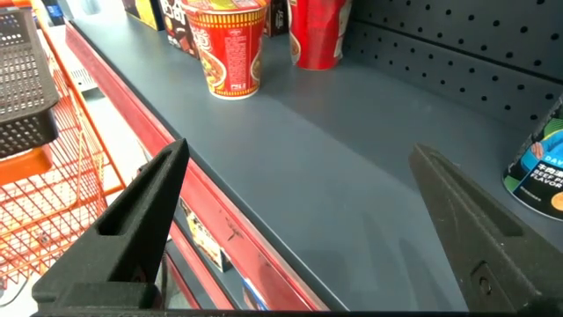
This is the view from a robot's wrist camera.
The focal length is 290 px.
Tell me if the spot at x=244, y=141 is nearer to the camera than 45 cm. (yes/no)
yes
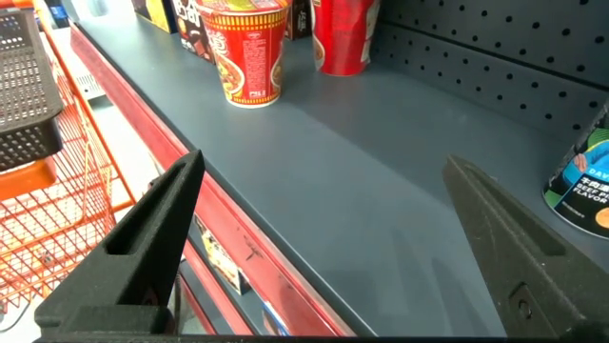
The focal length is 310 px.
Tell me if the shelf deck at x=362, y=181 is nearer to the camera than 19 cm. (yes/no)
no
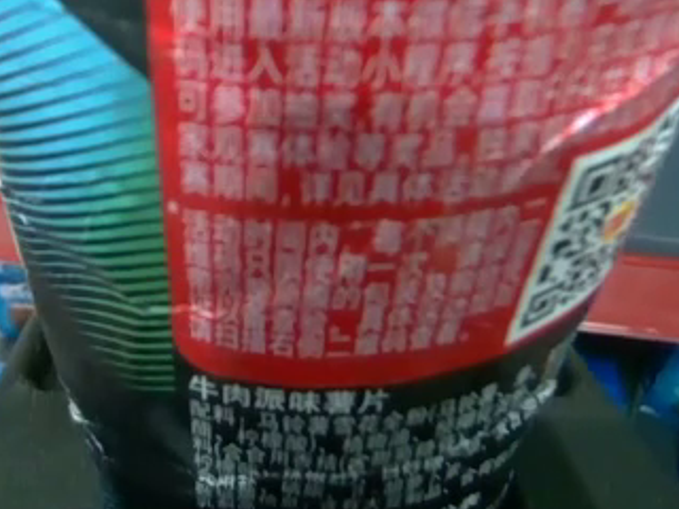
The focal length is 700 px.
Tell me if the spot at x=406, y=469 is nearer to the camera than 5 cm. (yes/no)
no
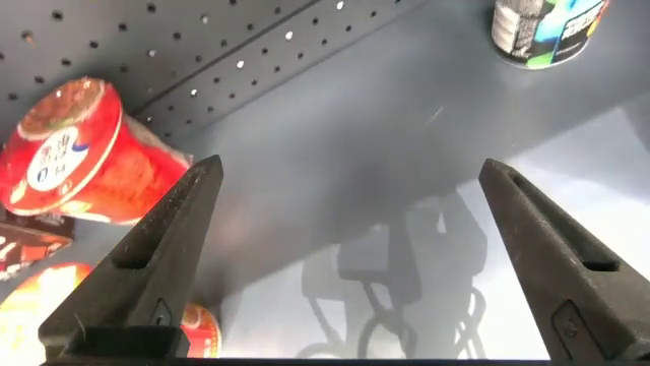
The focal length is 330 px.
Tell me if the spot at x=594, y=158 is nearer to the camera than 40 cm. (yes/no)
yes
